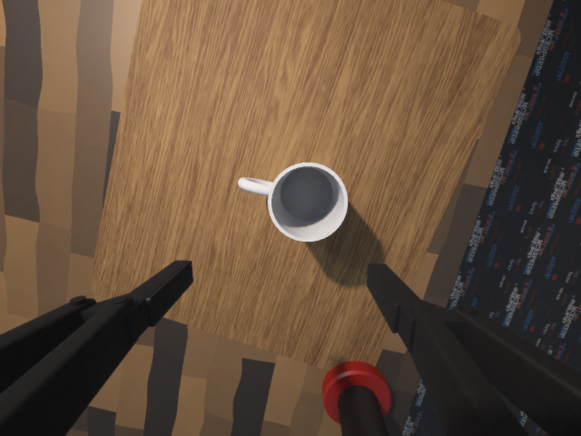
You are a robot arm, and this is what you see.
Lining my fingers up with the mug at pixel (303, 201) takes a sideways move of 16 mm right.
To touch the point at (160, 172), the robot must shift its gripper 160 mm left, 46 mm up and 187 mm forward.
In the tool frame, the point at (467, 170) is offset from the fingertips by 205 mm right, 48 mm up and 182 mm forward.
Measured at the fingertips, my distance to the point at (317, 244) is 189 mm.
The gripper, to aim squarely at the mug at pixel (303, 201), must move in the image up.
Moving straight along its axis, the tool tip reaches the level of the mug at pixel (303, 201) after 179 mm.
